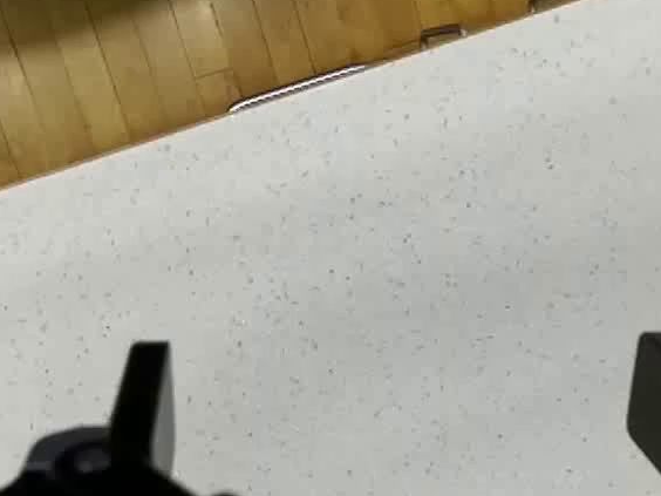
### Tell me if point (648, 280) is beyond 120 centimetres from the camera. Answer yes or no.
No.

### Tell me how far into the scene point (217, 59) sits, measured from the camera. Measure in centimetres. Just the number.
126.5

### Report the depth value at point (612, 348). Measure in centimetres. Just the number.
50.1

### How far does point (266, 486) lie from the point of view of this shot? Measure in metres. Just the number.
0.470

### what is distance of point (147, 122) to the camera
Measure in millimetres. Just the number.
1261

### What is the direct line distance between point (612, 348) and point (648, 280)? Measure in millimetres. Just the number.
43

